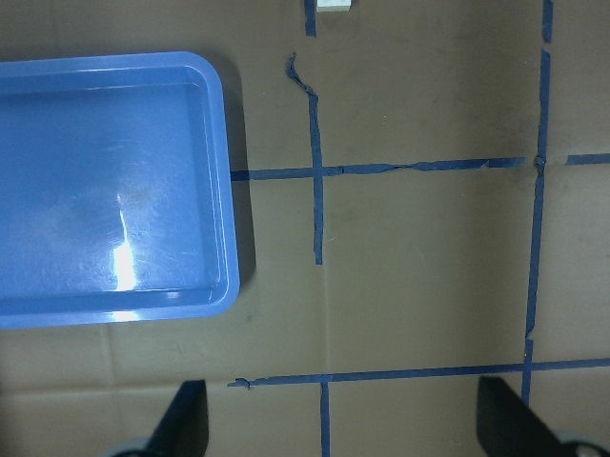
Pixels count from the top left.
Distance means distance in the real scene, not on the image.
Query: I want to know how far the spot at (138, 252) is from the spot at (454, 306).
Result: Roughly 354 mm in a straight line.
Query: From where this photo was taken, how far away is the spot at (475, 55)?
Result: 445 mm from the camera.
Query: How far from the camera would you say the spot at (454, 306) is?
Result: Roughly 499 mm from the viewpoint.
